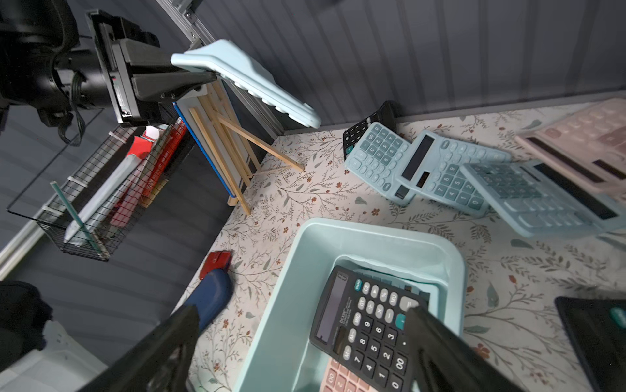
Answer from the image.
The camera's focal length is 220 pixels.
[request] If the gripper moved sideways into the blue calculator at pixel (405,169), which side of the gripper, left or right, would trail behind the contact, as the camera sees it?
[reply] left
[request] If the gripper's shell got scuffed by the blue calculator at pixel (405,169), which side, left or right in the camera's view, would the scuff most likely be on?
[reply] right
